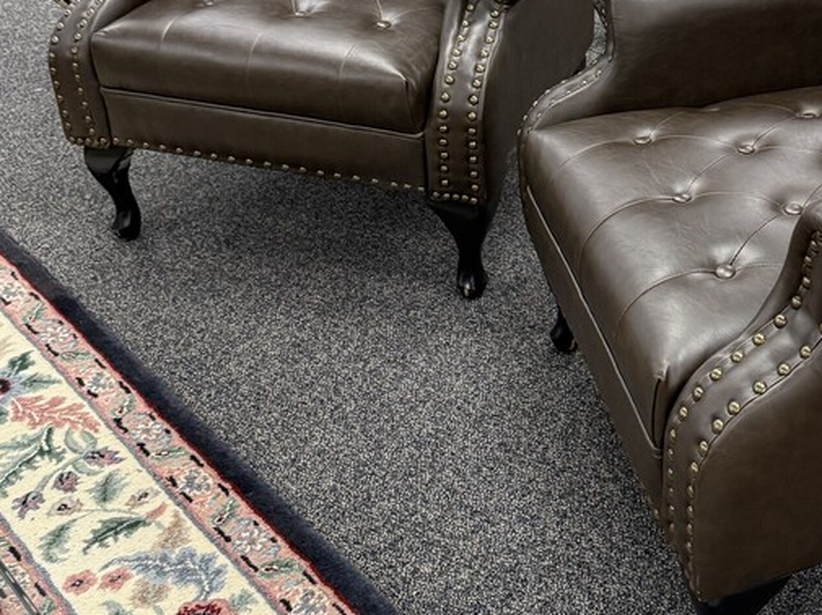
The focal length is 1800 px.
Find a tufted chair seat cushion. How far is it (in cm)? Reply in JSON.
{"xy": [703, 215], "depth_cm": 202.9}
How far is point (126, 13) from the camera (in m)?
2.524
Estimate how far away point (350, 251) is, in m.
2.611
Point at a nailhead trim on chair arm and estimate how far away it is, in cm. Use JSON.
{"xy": [733, 402], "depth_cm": 174.9}
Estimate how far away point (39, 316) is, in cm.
244.5
